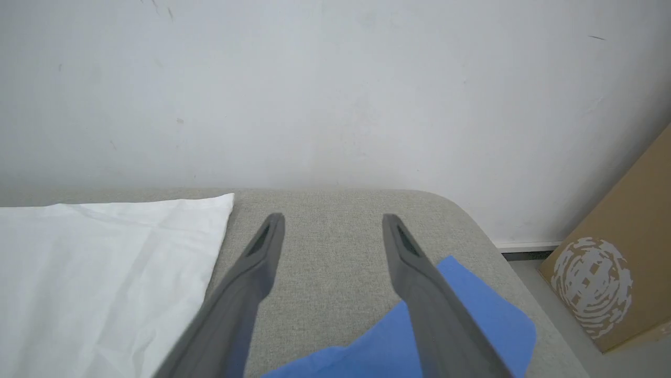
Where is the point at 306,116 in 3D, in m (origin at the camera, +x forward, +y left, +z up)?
(0.437, 0.047, 0.121)

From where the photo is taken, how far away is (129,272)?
0.745 ft

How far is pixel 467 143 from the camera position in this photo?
50.3 centimetres

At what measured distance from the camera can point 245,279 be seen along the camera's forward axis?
0.078 metres

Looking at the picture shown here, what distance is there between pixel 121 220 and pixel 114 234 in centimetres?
2.3

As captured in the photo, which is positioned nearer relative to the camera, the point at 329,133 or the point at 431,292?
the point at 431,292

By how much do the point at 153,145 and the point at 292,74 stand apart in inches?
10.74

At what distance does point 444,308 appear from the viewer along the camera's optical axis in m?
0.068

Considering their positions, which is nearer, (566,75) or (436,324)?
(436,324)

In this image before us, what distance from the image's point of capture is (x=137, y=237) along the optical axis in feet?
0.855

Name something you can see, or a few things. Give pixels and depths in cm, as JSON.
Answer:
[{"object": "cardboard box", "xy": [619, 251], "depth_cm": 51.9}]

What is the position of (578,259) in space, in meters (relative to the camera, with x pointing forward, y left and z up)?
(0.606, -0.599, -0.172)

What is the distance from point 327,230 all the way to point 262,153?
9.37 inches

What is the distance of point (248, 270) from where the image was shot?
8.1 centimetres

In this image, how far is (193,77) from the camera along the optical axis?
380 millimetres

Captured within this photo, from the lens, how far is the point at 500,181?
1.878 feet

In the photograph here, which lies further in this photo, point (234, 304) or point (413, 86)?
point (413, 86)

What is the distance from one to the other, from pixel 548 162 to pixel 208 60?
2.248 feet
